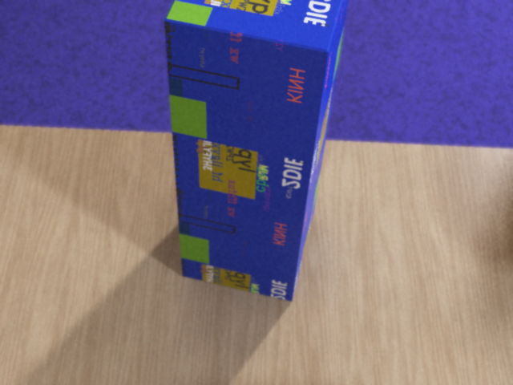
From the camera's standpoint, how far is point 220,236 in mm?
437

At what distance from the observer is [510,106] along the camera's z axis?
5.176 feet

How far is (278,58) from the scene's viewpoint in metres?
0.325

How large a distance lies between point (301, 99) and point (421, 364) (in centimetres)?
19.4

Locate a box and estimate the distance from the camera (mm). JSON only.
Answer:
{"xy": [249, 133], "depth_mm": 365}

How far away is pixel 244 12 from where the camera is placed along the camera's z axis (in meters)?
0.327

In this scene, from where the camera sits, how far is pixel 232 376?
0.444 meters

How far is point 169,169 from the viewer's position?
0.532m

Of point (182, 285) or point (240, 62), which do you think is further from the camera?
point (182, 285)

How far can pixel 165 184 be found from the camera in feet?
1.722

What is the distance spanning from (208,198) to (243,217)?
0.021m

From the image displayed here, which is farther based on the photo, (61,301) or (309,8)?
(61,301)

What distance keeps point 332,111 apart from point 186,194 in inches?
45.74

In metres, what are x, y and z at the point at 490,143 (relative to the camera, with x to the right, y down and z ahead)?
(0.447, -0.093, 1.515)

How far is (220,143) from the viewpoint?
375 millimetres

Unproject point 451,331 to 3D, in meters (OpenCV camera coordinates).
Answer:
(0.115, 0.082, 0.466)

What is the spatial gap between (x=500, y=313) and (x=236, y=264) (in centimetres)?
16.2

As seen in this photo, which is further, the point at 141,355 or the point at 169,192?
the point at 169,192
